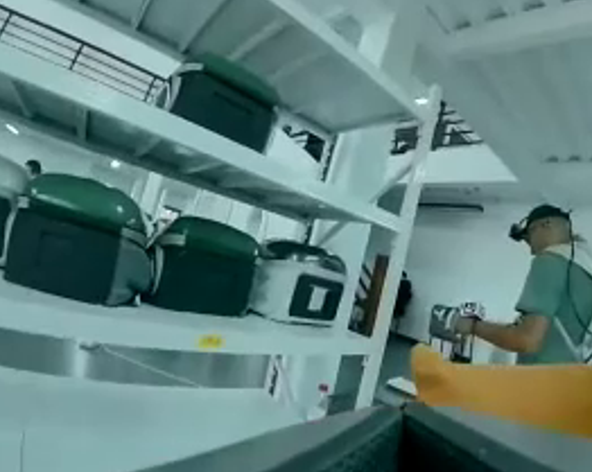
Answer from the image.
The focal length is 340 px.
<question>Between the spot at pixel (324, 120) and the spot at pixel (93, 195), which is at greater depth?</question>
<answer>the spot at pixel (324, 120)</answer>
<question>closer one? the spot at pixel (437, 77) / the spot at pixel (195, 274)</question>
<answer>the spot at pixel (195, 274)</answer>
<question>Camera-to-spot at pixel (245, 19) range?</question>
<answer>0.932 metres</answer>
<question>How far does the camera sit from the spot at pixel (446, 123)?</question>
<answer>4.252 metres</answer>
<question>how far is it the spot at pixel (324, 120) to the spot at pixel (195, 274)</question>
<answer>0.933 metres</answer>
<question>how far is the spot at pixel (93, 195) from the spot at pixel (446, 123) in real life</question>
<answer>4.543 metres</answer>
